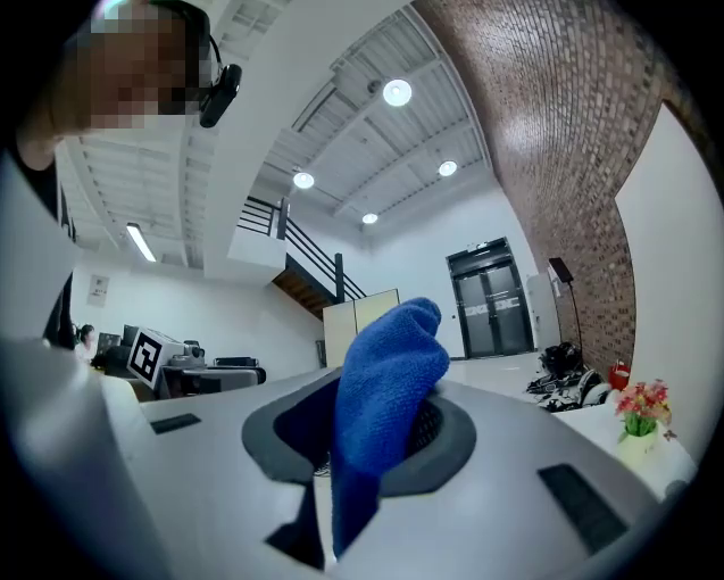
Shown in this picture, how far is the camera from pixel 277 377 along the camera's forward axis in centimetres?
372.7

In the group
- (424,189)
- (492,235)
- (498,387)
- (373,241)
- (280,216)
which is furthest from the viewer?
(373,241)

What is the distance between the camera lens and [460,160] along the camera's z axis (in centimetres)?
431.9

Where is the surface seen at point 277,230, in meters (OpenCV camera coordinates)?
(-1.789, -1.263, 3.325)

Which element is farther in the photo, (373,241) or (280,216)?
(373,241)

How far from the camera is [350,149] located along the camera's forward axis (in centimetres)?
404.3

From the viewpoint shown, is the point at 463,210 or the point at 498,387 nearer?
the point at 498,387

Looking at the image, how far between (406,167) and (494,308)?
507.2cm

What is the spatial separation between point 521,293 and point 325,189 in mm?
6849

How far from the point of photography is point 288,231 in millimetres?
3800

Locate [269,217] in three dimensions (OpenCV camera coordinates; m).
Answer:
(-2.036, -1.588, 3.359)

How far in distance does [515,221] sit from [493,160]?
1795mm

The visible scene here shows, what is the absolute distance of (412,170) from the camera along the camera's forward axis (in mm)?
4825

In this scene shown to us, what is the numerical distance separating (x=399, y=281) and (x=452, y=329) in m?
2.442

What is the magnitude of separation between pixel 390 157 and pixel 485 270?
441.0cm

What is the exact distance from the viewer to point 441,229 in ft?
17.262

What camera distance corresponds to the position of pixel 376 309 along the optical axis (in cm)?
277.6

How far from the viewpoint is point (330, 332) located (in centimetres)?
341.3

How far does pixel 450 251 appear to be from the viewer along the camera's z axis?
502.2cm

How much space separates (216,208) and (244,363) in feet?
9.678

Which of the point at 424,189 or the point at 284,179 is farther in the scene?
the point at 424,189

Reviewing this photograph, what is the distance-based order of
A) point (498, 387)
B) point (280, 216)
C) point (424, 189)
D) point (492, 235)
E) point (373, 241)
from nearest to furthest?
point (498, 387) < point (280, 216) < point (492, 235) < point (424, 189) < point (373, 241)

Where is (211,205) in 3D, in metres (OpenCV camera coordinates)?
(-1.535, -0.857, 1.310)
